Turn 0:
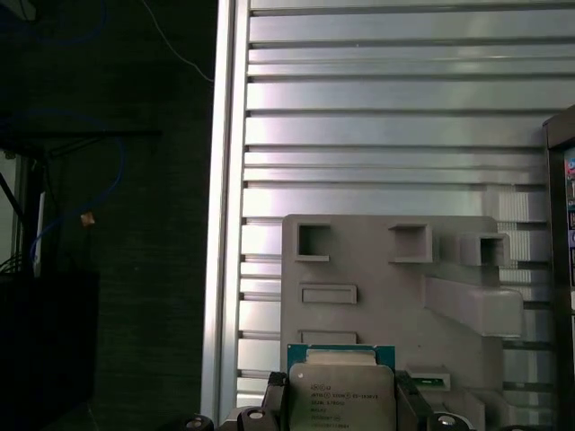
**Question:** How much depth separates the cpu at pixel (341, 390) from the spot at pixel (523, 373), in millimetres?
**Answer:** About 220 mm

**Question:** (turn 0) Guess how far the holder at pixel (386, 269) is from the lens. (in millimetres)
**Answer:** About 359 mm

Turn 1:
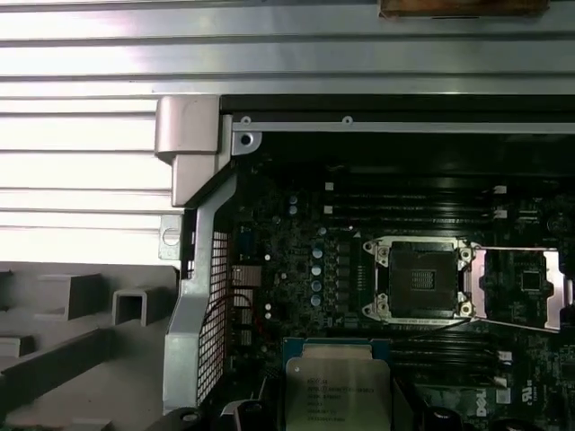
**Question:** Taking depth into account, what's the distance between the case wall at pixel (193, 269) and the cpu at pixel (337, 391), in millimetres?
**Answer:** About 95 mm

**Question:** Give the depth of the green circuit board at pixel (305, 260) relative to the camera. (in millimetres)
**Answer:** About 313 mm

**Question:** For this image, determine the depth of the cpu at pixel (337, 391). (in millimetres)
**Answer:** About 136 mm

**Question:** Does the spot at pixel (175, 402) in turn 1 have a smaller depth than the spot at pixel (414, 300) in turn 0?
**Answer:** Yes

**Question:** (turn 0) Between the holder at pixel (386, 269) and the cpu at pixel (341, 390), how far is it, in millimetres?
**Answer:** About 246 mm

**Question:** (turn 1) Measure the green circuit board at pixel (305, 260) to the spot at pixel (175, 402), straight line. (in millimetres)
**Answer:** About 170 mm

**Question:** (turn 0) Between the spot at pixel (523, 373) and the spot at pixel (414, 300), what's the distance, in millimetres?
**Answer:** About 128 mm

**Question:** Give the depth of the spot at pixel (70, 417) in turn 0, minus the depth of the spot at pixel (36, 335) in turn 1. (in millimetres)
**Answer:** 855 mm

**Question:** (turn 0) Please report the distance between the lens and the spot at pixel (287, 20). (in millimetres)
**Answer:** About 398 mm

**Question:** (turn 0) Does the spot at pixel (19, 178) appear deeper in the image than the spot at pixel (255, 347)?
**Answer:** Yes

